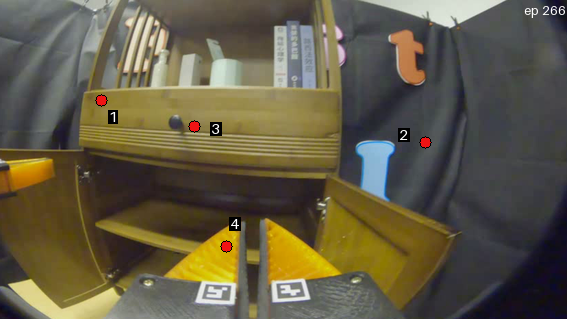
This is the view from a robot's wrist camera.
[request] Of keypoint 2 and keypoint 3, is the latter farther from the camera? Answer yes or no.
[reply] No
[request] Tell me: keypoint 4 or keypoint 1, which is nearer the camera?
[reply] Keypoint 4
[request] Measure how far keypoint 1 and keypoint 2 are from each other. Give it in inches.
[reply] Roughly 39.2in
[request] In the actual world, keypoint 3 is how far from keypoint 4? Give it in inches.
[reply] Roughly 9.4in
